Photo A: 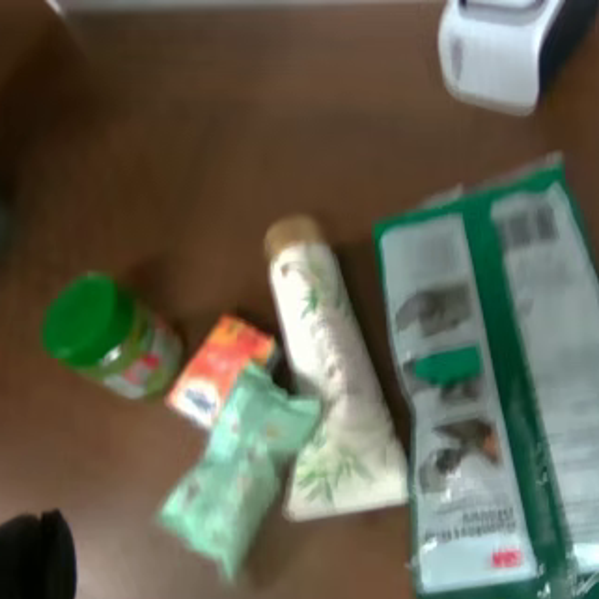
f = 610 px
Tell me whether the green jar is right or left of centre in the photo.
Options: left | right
left
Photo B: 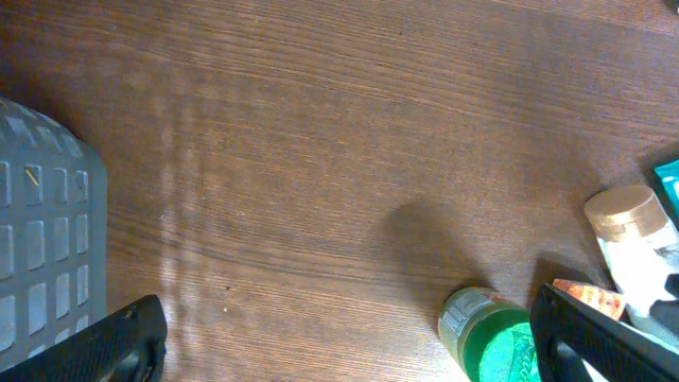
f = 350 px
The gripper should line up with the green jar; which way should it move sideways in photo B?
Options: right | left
right
